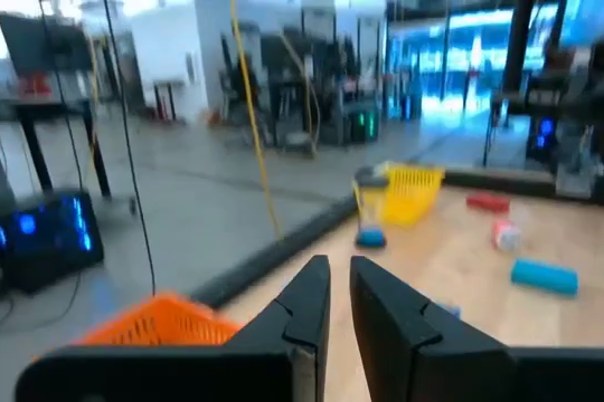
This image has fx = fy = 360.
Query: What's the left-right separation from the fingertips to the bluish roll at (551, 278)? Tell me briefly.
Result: Estimate: 25.9 cm right.
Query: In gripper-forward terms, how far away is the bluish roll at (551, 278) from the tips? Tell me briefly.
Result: Around 24.5 cm forward.
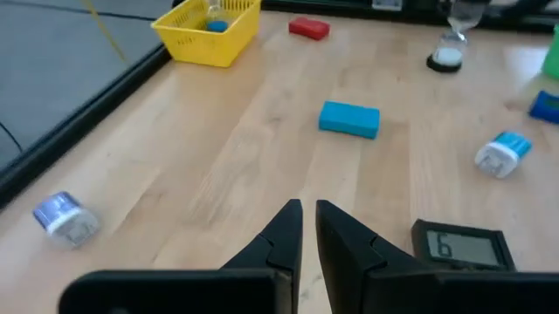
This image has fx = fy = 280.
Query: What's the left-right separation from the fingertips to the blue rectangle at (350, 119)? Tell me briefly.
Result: Estimate: 6.3 cm right.
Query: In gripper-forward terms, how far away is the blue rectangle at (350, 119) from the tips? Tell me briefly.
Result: Around 20.2 cm forward.
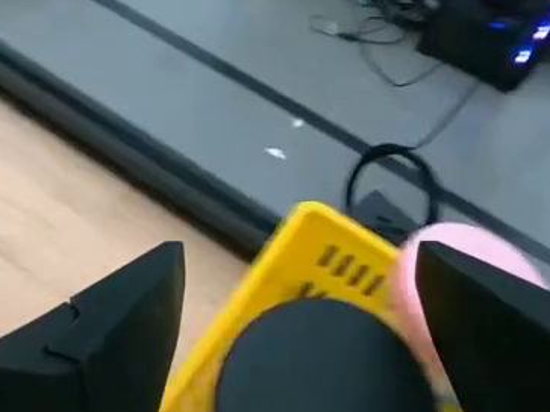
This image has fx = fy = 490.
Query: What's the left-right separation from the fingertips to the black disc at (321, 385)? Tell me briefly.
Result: Estimate: 0.3 cm right.
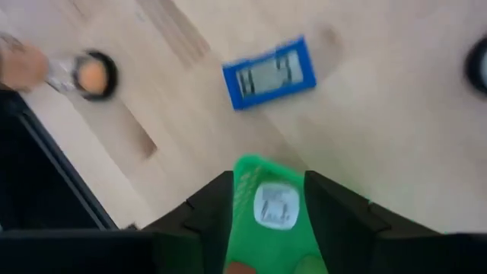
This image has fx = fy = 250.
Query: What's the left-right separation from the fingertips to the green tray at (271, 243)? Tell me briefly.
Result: Estimate: 1.1 cm right.
